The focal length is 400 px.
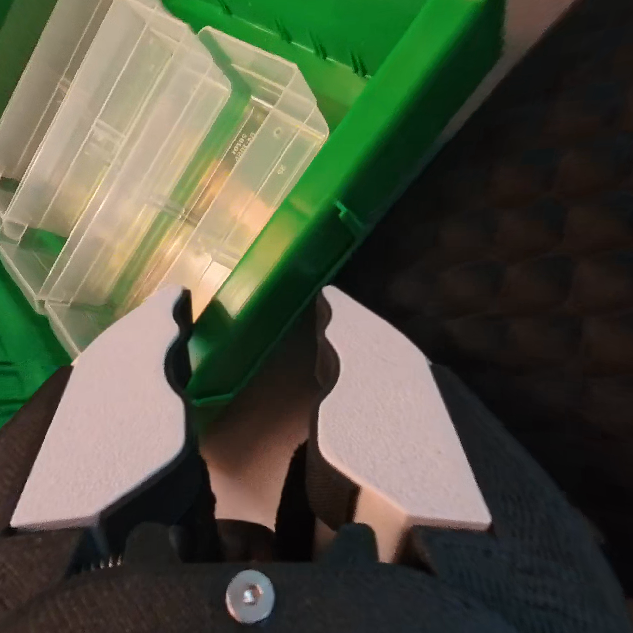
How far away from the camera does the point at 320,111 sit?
159mm

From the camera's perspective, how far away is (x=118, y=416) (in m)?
0.074

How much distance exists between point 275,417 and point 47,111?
0.231m

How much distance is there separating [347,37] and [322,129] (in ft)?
0.103

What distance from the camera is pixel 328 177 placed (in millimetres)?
114

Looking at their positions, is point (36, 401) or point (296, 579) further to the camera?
point (36, 401)

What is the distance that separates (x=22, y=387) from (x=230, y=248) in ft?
0.365

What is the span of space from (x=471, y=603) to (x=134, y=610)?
0.134ft

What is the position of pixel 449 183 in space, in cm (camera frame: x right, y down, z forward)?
(4.0, -4.2, 13.7)

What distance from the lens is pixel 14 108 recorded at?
0.216 m

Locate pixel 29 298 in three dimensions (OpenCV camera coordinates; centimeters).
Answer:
(-14.5, -0.9, 18.1)

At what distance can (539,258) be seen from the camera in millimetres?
124

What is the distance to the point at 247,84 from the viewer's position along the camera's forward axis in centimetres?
17.6

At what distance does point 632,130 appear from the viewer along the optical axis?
0.398ft

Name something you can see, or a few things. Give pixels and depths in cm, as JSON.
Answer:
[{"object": "dark quilted cushion", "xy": [552, 231], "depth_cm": 12.4}]

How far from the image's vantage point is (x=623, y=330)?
11.5cm
